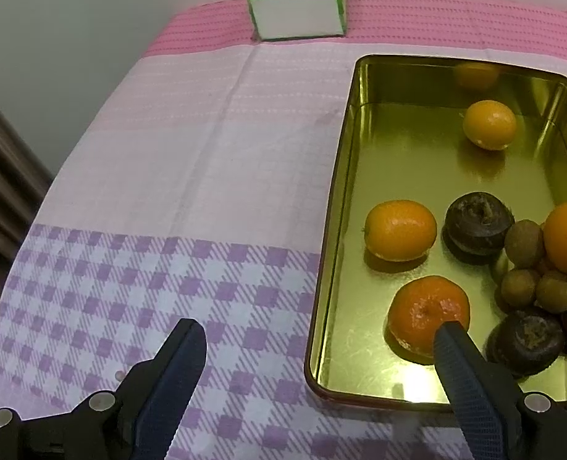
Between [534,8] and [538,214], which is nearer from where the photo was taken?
[538,214]

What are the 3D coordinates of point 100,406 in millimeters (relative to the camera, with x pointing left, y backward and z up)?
(43, -73, -40)

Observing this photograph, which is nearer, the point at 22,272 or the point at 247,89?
the point at 22,272

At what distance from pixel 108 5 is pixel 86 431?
2.134ft

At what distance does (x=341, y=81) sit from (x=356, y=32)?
97 mm

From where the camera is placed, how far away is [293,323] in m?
0.21

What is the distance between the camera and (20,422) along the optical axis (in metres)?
0.07

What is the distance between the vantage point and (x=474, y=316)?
0.625ft

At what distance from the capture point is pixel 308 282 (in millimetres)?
223

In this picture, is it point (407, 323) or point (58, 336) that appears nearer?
point (407, 323)

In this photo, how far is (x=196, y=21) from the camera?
0.46m

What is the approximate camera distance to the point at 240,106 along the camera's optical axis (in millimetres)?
325

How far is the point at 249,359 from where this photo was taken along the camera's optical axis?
0.669ft

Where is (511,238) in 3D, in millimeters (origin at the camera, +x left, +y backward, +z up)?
(-121, -177, -5)

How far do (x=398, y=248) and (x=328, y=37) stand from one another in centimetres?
28.0

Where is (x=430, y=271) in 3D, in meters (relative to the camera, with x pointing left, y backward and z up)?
(-0.086, -0.210, -0.025)

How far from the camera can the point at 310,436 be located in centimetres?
17.6

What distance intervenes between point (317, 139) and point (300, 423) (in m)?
0.20

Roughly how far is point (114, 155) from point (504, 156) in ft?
1.08

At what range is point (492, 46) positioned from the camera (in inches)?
12.61

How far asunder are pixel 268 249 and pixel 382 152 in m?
0.11

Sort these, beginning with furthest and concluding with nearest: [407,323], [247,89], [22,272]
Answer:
[247,89], [22,272], [407,323]

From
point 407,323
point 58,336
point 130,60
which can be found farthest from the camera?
point 130,60
